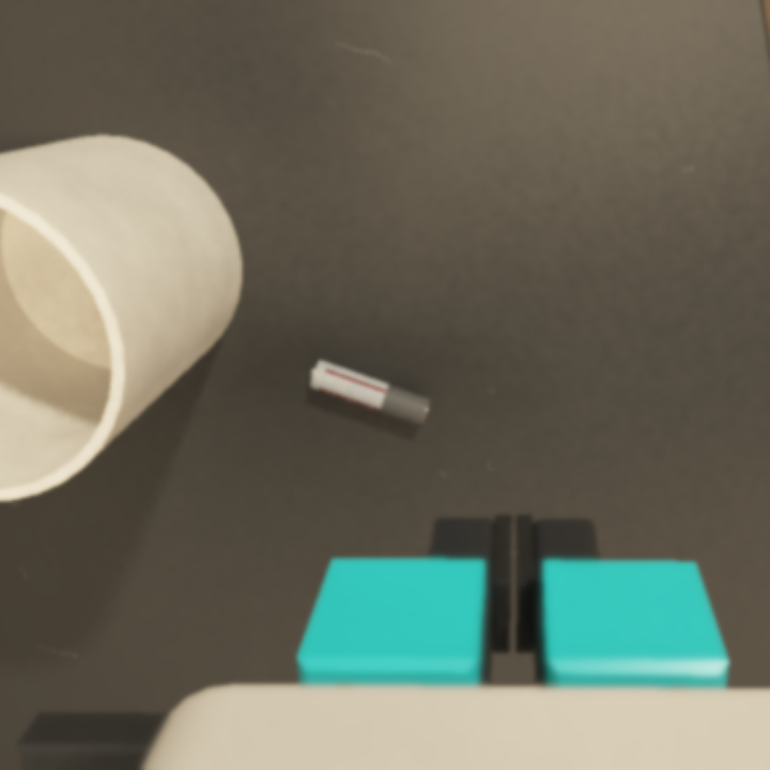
Point the gripper at the point at (681, 552): going by the camera picture, up or down? Down.
Is the mug located at (9, 321) positioned less than 50 cm from the arm's fingertips? Yes.
Lateral offset, tool tip to the point at (681, 552)? 6.6 cm to the right.
Would lining up on the battery located at (368, 392) mean heading right? No.
